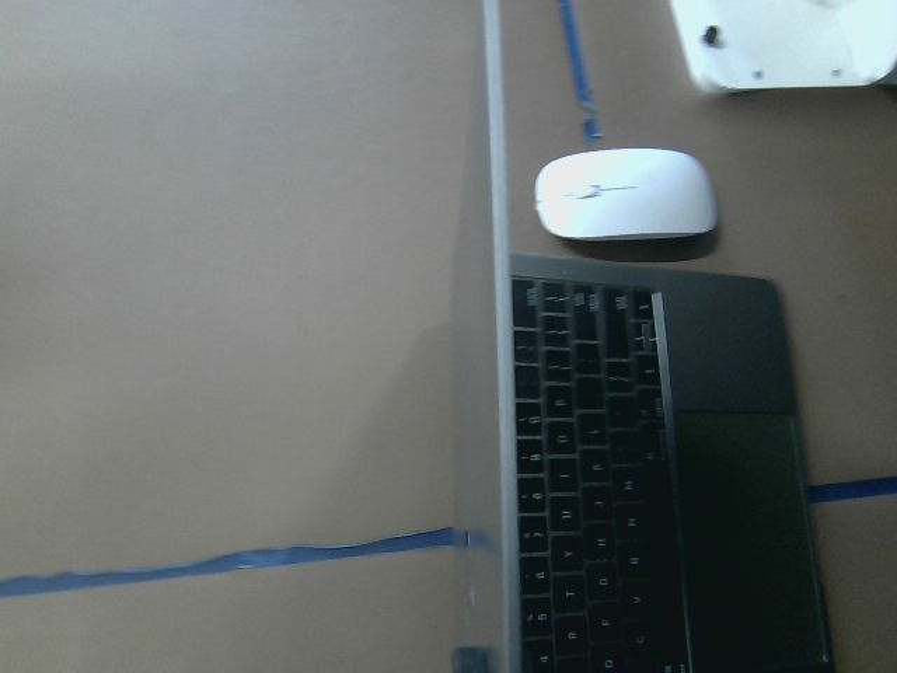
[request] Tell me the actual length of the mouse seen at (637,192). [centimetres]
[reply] 11.3 cm.
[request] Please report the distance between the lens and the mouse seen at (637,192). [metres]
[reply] 0.392 m.
